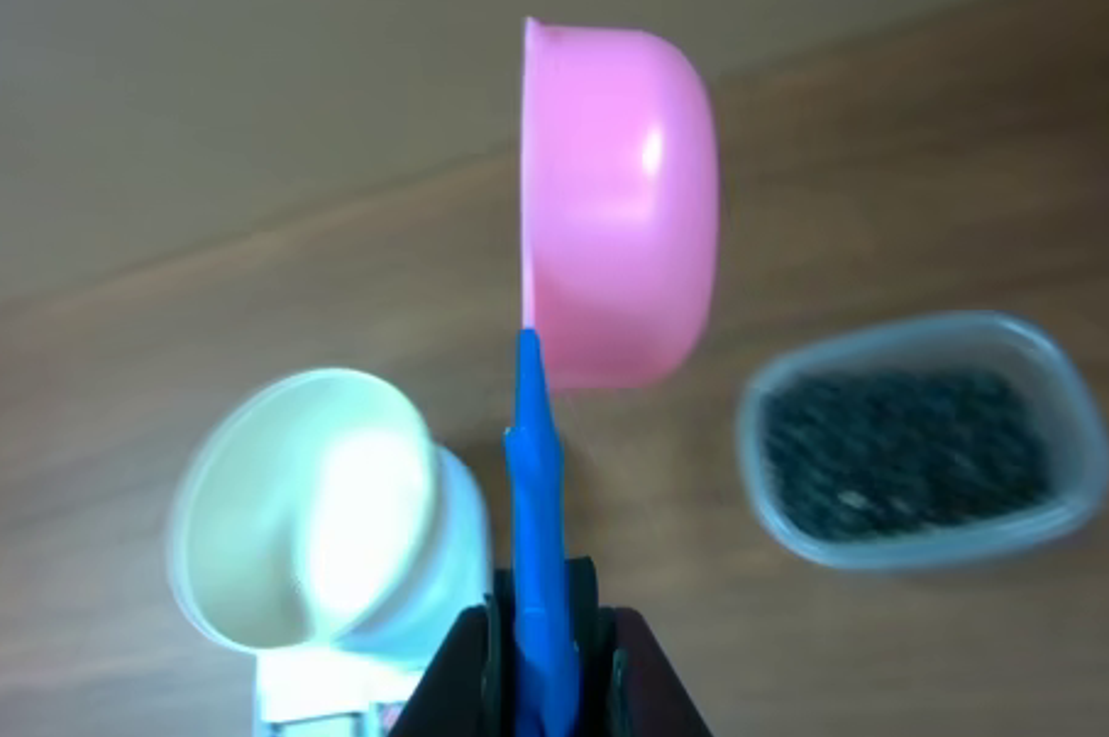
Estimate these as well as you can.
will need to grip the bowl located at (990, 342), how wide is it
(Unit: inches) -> ~6.5 inches
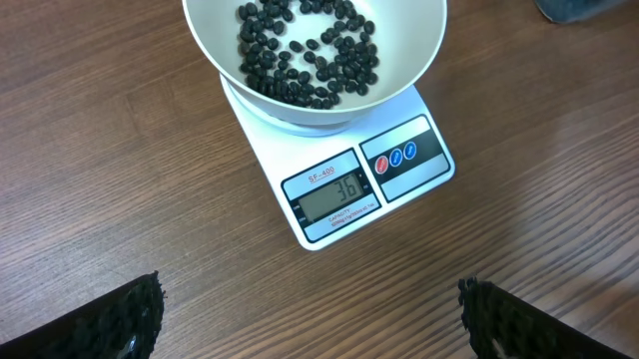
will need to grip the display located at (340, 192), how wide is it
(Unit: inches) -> ~0.8 inches
